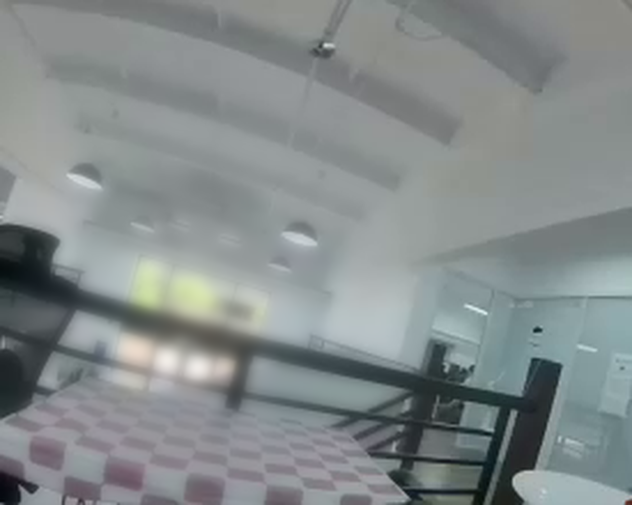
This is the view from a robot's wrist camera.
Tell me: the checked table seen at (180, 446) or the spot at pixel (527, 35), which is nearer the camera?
the checked table seen at (180, 446)
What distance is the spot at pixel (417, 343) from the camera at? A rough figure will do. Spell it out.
four hundred twenty-nine centimetres
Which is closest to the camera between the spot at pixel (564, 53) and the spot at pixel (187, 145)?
the spot at pixel (564, 53)
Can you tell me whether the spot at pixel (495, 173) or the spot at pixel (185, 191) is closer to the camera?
the spot at pixel (495, 173)
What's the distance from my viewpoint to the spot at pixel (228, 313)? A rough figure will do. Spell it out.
seven hundred eighteen centimetres
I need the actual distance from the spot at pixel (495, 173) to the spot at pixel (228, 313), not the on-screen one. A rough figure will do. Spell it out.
five hundred seventy-four centimetres
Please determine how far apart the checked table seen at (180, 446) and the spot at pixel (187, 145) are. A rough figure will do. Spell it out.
six hundred sixteen centimetres
